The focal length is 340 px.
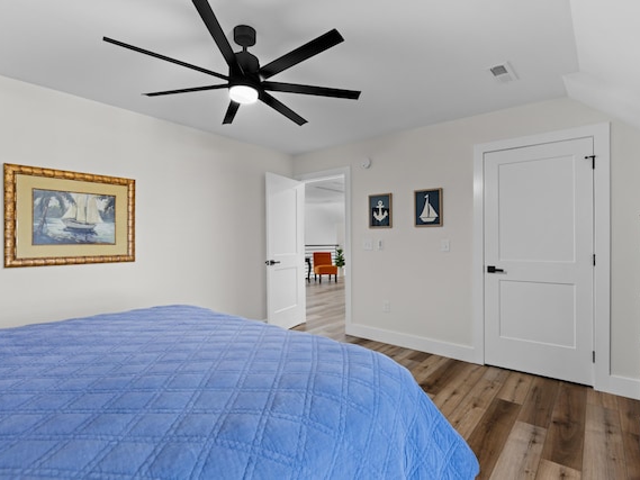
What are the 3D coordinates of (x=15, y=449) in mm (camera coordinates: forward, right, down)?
(752, -688, 472)

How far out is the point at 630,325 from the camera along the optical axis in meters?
2.65

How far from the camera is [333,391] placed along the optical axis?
1.06 meters

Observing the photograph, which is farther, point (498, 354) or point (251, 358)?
point (498, 354)

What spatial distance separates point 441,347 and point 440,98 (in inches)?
93.9

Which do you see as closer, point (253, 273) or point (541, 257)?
point (541, 257)

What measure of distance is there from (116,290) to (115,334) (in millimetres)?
1586

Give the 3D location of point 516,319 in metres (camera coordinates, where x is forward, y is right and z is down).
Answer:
(3.12, 1.76, 0.72)

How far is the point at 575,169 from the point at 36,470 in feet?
11.7

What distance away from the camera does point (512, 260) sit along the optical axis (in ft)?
10.3

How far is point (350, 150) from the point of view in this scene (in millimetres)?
4227

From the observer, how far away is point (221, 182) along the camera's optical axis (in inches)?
153

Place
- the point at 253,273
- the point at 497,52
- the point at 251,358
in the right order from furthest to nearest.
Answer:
the point at 253,273 > the point at 497,52 > the point at 251,358

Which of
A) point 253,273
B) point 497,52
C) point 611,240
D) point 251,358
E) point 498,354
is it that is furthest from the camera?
point 253,273

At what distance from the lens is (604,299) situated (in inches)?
108

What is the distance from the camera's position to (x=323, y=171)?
4.48m

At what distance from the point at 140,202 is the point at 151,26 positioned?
1.74 meters

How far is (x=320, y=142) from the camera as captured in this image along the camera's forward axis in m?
4.17

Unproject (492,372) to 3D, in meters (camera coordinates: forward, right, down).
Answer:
(3.10, 1.53, 1.19)

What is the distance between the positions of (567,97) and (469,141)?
79cm

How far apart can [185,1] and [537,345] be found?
3569 mm

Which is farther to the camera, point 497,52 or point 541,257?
point 541,257

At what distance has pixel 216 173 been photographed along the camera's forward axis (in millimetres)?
3840
